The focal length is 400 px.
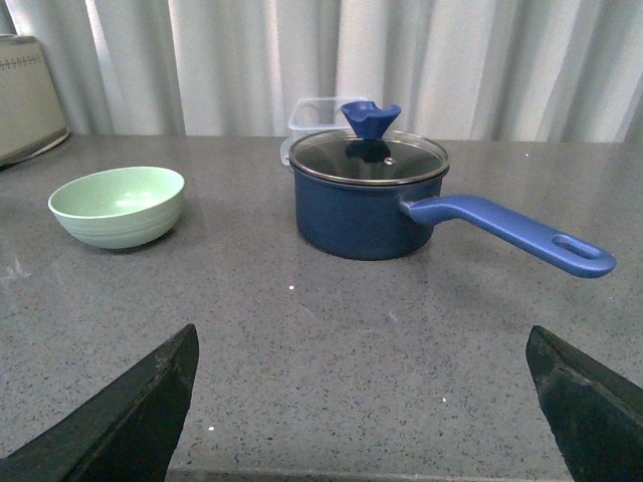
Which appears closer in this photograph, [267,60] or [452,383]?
[452,383]

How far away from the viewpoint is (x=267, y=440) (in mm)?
246

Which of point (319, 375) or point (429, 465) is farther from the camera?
point (319, 375)

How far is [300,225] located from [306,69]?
1.405 ft

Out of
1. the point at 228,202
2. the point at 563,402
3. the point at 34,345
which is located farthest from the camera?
the point at 228,202

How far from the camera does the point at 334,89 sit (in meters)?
0.784

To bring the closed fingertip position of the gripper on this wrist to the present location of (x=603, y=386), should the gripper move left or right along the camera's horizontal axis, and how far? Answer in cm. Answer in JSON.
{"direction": "right", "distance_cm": 4.6}

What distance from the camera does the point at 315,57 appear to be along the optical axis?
74.3cm

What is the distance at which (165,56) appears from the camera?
772 mm

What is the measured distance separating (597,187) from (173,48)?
768 millimetres

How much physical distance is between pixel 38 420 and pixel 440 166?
38.6 centimetres

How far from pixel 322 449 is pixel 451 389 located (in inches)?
3.96

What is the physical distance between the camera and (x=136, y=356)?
0.995 feet

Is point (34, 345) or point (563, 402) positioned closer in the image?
point (563, 402)

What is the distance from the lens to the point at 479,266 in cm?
41.0

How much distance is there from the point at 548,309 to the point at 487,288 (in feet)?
0.173

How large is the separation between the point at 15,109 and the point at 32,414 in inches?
24.27

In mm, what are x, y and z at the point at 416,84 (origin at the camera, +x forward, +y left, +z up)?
(767, -182, 310)

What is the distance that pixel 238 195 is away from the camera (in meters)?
0.564

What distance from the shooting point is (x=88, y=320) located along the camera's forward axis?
33.8 centimetres

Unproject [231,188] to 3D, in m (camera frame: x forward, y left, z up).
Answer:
(0.586, 0.132, 0.084)

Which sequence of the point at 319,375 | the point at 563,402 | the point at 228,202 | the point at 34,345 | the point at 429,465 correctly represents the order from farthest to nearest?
the point at 228,202 → the point at 34,345 → the point at 319,375 → the point at 429,465 → the point at 563,402

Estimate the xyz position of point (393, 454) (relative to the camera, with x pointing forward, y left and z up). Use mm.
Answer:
(237, -43, -125)

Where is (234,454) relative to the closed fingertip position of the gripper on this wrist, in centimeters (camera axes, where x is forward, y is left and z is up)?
(13.7, 6.0, -10.2)

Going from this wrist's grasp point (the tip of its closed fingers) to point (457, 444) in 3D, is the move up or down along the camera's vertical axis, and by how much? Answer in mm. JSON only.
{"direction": "down", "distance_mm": 99}

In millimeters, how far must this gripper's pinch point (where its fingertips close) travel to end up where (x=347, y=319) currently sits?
244

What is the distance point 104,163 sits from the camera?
26.84 inches
